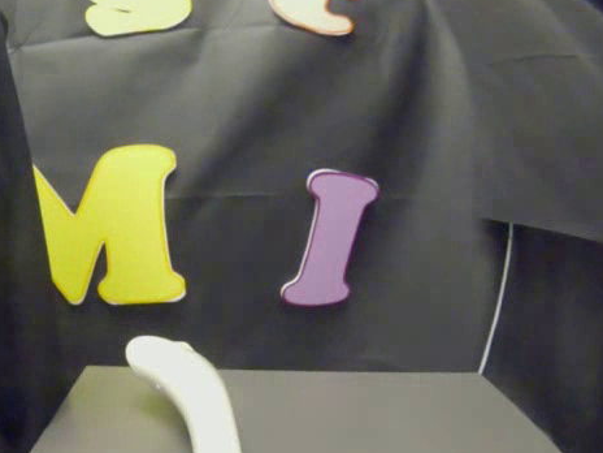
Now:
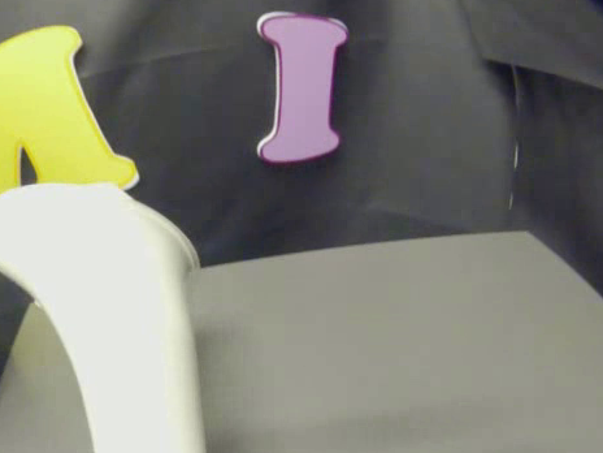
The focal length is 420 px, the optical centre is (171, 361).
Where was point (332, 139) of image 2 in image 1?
[343, 291]
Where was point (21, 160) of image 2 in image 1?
[99, 254]
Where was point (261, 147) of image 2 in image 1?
[285, 289]
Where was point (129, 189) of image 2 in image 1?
[172, 300]
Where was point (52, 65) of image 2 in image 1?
[147, 181]
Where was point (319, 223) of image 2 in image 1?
[318, 361]
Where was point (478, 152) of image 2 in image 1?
[469, 311]
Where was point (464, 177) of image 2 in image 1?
[452, 333]
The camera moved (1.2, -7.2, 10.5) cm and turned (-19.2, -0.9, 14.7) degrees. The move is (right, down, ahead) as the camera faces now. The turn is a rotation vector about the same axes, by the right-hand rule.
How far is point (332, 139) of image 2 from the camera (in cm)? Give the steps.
Same point in image 1: (343, 291)
Lens distortion: too large to triangulate
Depth by eye ~ 55.9 cm
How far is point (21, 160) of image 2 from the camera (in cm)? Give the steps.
Same point in image 1: (99, 254)
Lens distortion: too large to triangulate
Depth by eye ~ 48.6 cm
